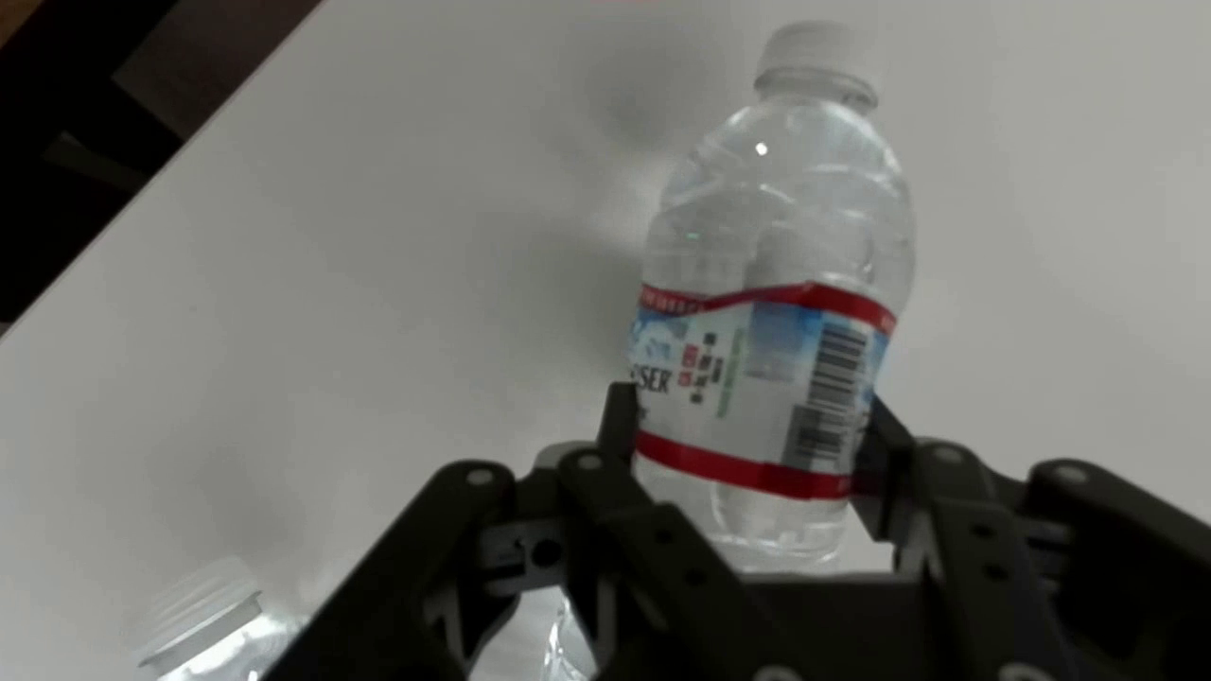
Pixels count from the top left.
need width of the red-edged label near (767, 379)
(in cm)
5.1cm
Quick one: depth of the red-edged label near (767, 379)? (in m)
0.139m
